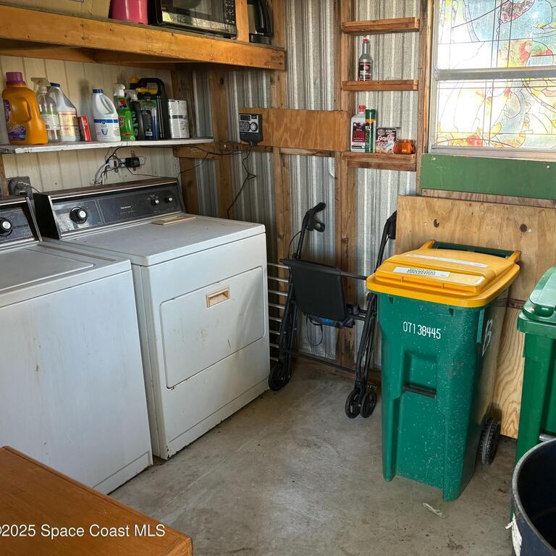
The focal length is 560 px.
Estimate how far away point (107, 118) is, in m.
2.784
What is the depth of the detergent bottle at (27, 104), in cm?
247.7
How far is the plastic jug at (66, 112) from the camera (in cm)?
269.5
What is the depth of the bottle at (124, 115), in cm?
290.9
